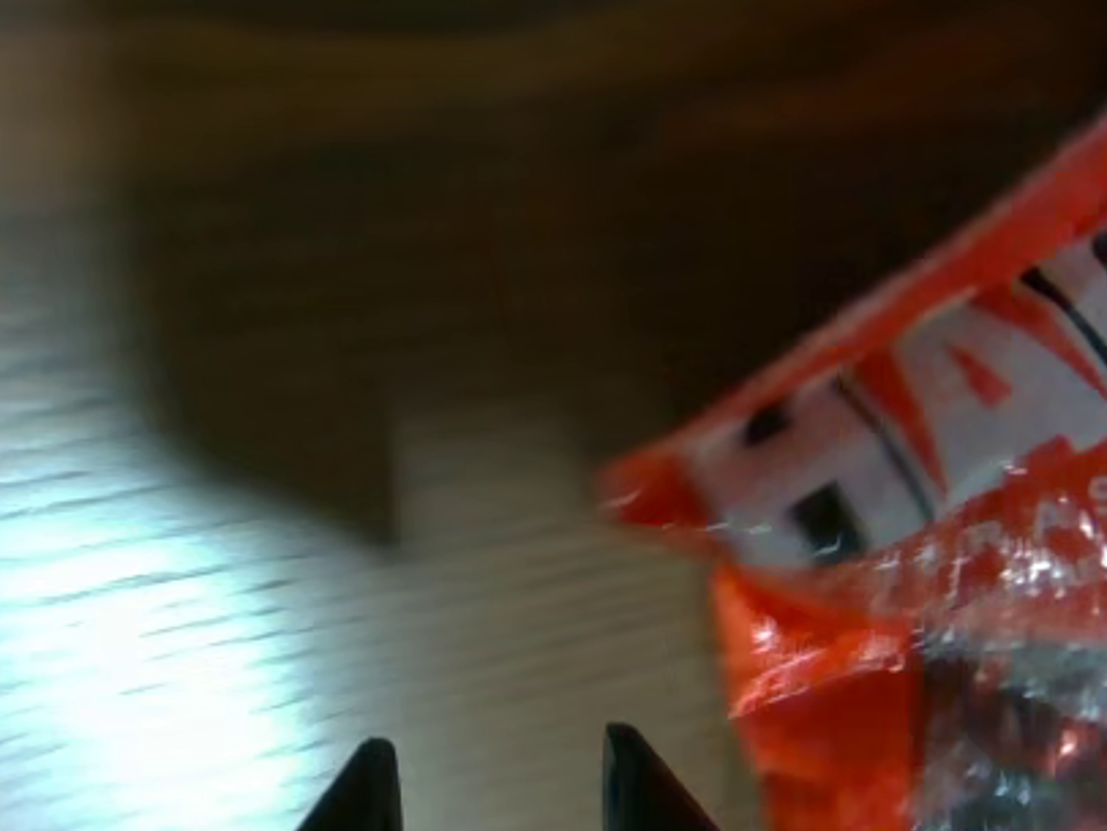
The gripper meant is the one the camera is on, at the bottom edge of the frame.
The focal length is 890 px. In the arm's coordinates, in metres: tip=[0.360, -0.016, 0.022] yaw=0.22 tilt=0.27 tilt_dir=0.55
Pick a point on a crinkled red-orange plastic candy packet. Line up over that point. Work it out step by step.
Crinkled red-orange plastic candy packet: pixel (1021, 584)
Where the gripper would land: (422, 657)
Gap right in the picture ≈ 0.066 m
Gap up in the picture ≈ 0.019 m
Picture right, in the arm's axes = (cos(yaw), sin(yaw)) = (cos(0.22), sin(0.22)) = (0.976, 0.218)
Picture up, in the arm's axes = (-sin(yaw), cos(yaw)) = (-0.218, 0.976)
Move = gap right × picture right + gap up × picture up = 0.066 × (0.976, 0.218) + 0.019 × (-0.218, 0.976) = (0.060, 0.033) m
Goal = tip + move = (0.360, -0.016) + (0.060, 0.033) = (0.420, 0.017) m
Length of the move = √(0.060² + 0.033²) = 0.068 m
Already lined up (within 0.02 m)? 0.068 ≥ 0.02, so no
